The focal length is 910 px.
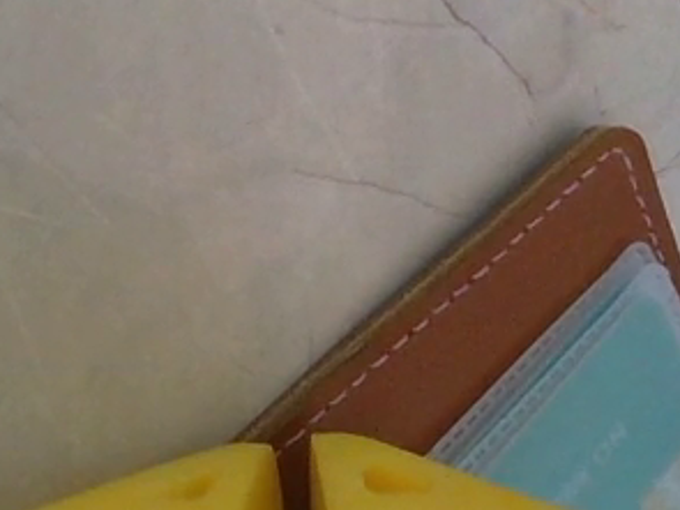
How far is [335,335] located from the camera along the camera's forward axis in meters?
0.098

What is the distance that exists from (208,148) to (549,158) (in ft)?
0.151

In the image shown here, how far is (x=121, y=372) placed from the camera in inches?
3.31

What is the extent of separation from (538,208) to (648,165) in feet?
0.060

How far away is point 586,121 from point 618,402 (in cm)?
3.4

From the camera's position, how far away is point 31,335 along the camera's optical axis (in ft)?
0.254

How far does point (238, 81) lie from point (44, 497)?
4.2 centimetres

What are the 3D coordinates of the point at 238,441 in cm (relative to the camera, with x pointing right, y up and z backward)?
(-1.0, -1.9, -9.4)

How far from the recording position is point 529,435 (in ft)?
0.355

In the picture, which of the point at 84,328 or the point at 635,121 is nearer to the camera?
the point at 84,328

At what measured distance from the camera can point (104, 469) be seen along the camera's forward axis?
0.086m

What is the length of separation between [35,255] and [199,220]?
15 millimetres

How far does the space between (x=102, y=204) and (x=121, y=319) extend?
11 mm

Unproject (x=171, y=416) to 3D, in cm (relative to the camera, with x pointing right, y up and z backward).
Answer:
(-1.6, -1.5, -8.9)

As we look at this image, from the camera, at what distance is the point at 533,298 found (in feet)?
0.343

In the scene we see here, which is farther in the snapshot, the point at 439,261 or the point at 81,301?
the point at 439,261

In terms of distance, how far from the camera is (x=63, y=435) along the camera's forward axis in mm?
83

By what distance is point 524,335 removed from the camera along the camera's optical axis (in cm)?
10.5

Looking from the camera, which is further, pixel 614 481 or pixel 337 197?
pixel 614 481

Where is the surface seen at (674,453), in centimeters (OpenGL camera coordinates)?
(4.3, -2.5, -12.5)

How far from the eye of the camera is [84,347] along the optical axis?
0.081 metres
